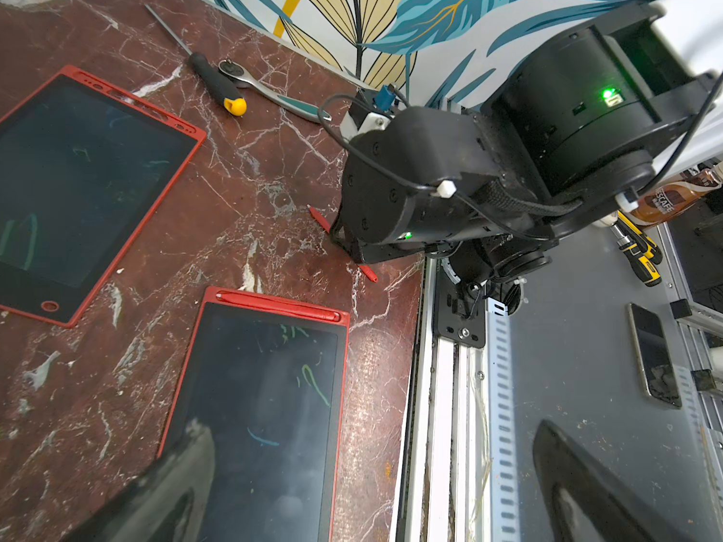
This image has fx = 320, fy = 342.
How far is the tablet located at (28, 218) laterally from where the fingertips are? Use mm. left by 289
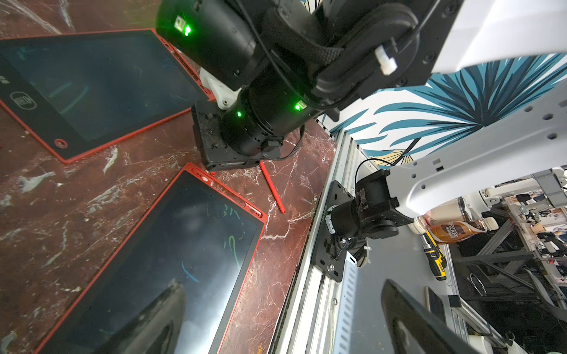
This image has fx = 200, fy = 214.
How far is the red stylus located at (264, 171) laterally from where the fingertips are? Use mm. left by 32
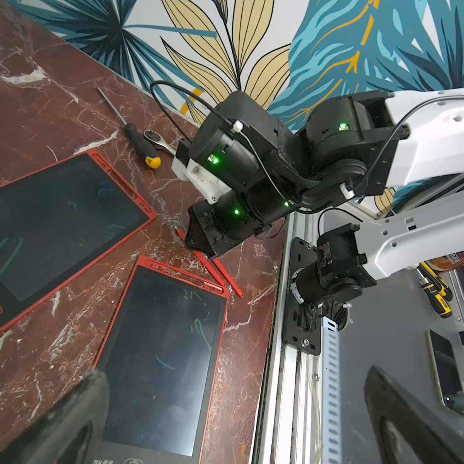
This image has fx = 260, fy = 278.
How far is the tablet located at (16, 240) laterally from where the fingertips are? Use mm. left by 259
